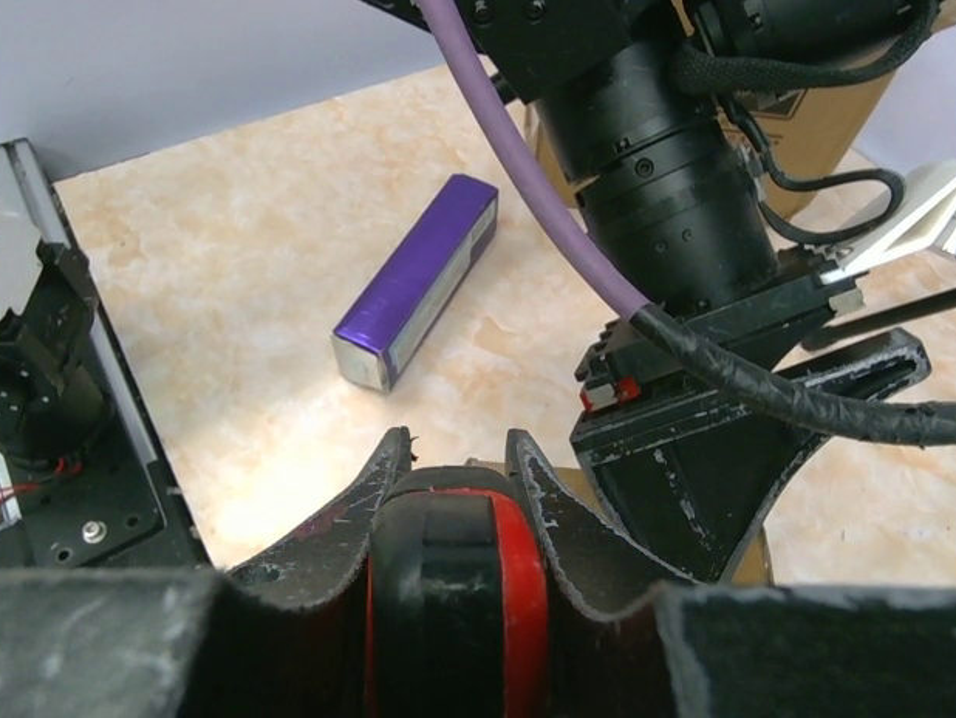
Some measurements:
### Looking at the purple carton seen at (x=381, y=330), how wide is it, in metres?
roughly 0.056 m

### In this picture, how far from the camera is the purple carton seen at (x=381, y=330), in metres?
roughly 0.449 m

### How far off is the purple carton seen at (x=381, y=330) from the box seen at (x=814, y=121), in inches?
roughly 14.4 in

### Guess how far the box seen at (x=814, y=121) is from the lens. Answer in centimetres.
roughly 51.1 cm

